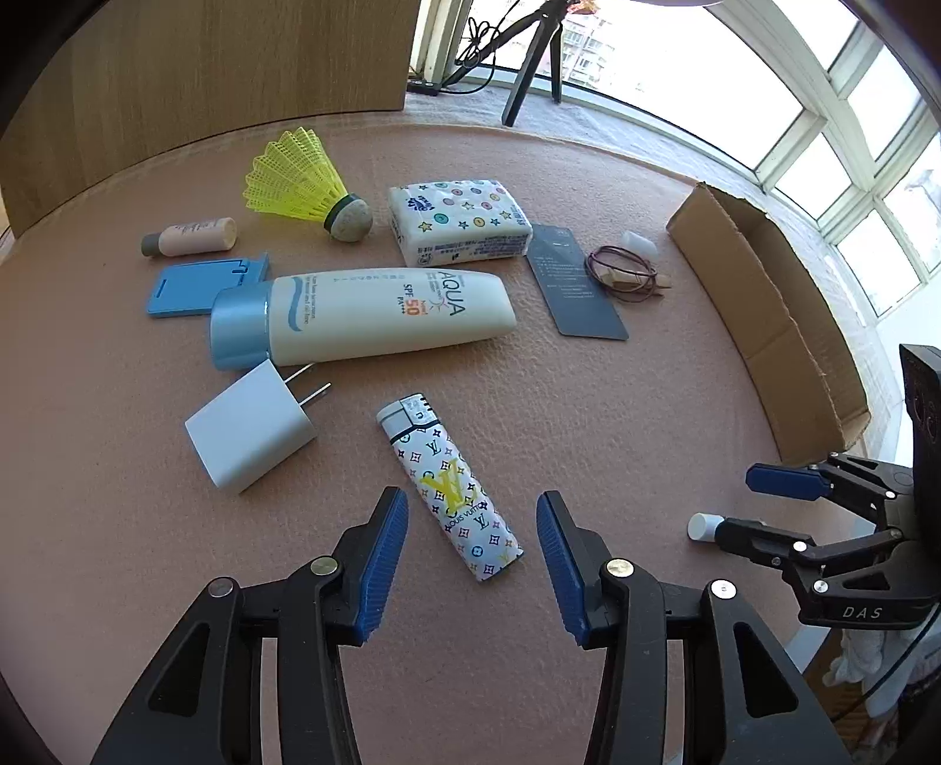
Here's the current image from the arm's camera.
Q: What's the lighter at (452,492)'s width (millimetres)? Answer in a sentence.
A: A grasp on the lighter at (452,492) requires a jaw opening of about 22 millimetres.
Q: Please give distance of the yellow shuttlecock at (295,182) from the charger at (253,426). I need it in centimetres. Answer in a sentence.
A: The estimated distance from the charger at (253,426) to the yellow shuttlecock at (295,182) is 13.7 centimetres.
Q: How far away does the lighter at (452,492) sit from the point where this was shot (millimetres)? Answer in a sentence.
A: In this image, the depth of the lighter at (452,492) is roughly 139 millimetres.
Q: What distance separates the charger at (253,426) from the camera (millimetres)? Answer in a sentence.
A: The estimated depth of the charger at (253,426) from the camera is 118 millimetres.
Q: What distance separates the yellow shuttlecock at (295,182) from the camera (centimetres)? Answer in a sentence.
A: The distance between the lens and the yellow shuttlecock at (295,182) is 15.6 centimetres.
